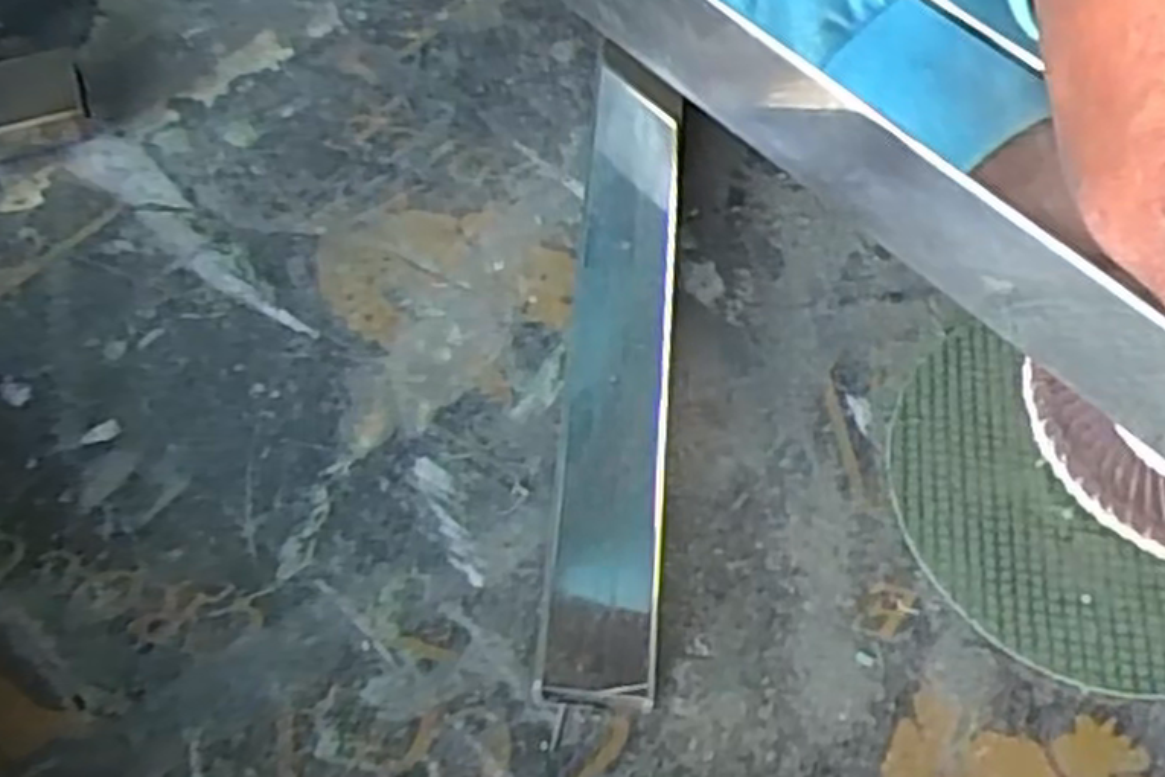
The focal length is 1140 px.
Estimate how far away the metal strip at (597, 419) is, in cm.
29.1
